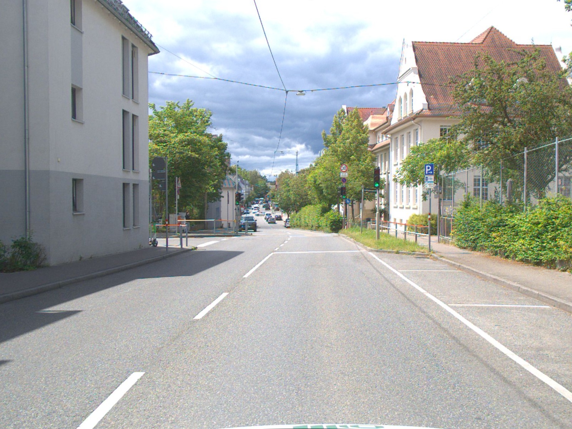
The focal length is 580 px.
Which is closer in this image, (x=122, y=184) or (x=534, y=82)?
(x=534, y=82)

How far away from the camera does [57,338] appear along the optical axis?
7.61 metres

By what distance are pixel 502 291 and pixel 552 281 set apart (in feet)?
4.52

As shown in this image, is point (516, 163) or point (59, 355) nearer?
point (59, 355)

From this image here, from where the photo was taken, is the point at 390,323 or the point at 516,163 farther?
the point at 516,163

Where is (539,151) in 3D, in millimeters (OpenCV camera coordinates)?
(8340, -1977, 18702)

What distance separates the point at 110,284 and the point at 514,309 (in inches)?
364

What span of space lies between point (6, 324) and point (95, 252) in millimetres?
11871

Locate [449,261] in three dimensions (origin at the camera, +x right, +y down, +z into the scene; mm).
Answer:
(5288, 1435, 18467)

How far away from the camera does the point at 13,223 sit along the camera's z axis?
56.5 ft

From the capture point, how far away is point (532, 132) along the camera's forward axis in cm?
1761

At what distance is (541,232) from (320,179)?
32092 millimetres

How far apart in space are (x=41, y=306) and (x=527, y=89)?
1325 centimetres

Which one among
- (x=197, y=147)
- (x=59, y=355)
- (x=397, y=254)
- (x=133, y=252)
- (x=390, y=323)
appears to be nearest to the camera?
(x=59, y=355)

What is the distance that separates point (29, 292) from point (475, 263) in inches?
479

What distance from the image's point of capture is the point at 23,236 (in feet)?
56.4

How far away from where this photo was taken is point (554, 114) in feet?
56.5

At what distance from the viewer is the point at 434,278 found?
14378 mm

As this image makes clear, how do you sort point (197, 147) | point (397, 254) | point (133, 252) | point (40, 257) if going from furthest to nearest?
point (197, 147) → point (133, 252) → point (397, 254) → point (40, 257)

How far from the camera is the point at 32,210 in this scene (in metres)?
17.1

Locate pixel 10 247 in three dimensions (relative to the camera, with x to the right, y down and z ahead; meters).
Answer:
(-7.09, 0.80, 15.20)

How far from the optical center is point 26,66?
55.5ft

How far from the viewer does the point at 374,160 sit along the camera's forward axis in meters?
76.1
